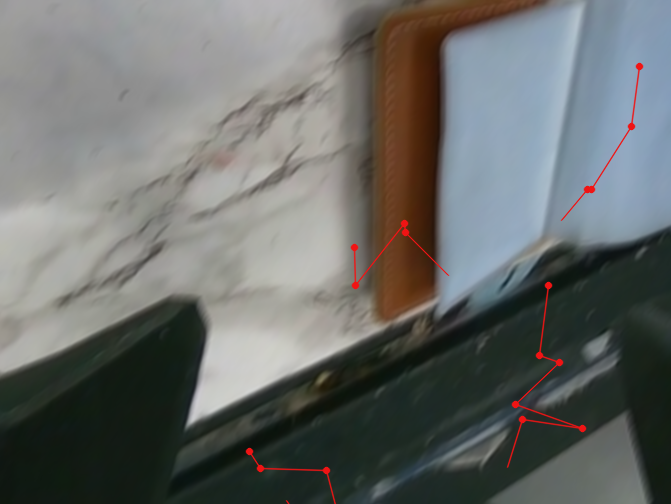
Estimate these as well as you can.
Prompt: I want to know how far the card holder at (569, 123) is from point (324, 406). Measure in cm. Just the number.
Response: 13.9

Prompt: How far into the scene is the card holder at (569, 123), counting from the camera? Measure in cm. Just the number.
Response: 23.5

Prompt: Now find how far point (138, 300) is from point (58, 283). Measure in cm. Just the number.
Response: 2.2

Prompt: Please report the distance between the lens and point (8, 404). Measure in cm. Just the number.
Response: 9.6

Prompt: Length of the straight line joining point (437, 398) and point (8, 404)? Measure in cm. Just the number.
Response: 23.2

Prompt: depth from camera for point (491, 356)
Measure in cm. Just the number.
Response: 30.9

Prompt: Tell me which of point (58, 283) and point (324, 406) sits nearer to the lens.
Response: point (58, 283)

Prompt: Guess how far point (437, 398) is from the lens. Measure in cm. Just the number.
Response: 30.8

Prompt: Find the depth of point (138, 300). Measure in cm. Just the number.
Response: 20.9

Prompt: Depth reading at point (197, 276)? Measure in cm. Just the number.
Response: 21.4

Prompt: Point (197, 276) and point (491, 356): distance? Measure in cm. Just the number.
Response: 14.7

